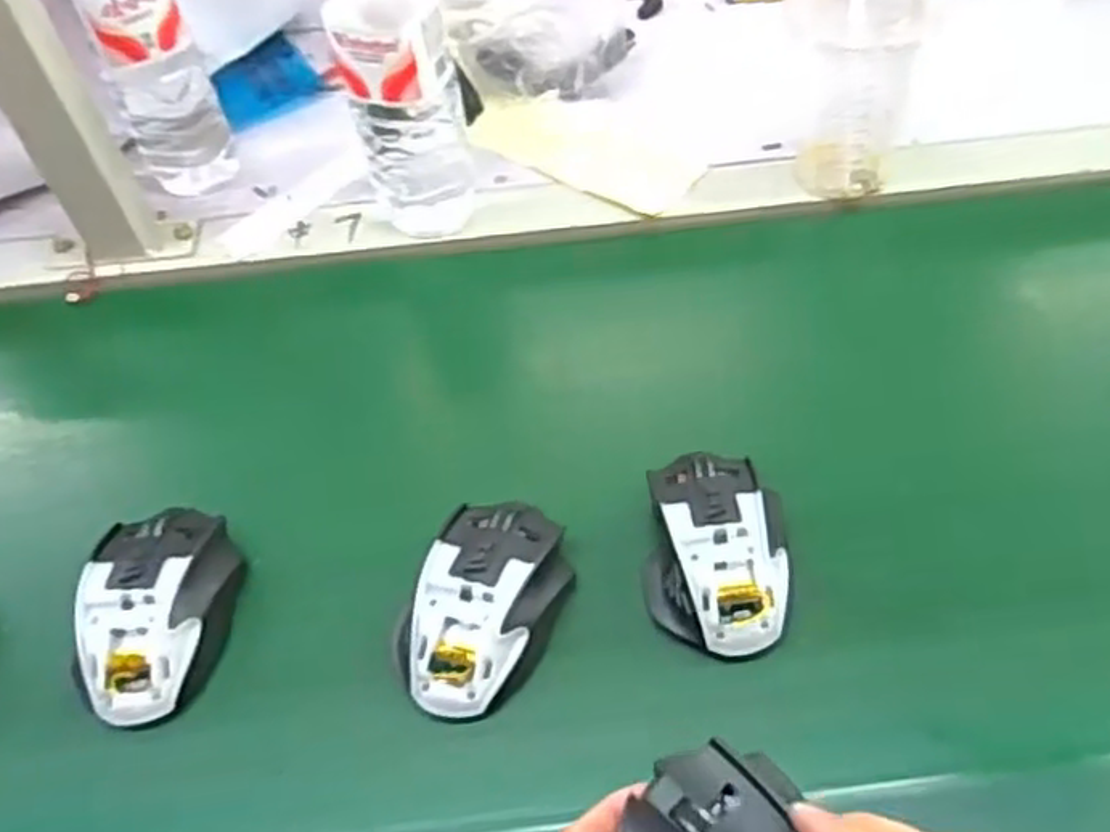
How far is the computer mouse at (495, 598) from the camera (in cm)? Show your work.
Edges: (529, 504), (433, 717)
Physical size ≈ 11.7 cm
Apparent size = √((529 − 433)² + (717 − 504)²) = 234 px
Focal length ≈ 1020 px
Distance = focal length × physical size ÷ apparent size = 1020 × 11.7 ÷ 234 = 51.0 cm
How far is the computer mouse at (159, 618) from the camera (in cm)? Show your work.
Edges: (159, 512), (159, 722)
Physical size ≈ 10.8 cm
Apparent size = 722 − 512 = 210 px
Distance = focal length × physical size ÷ apparent size = 1020 × 10.8 ÷ 210 = 52.5 cm
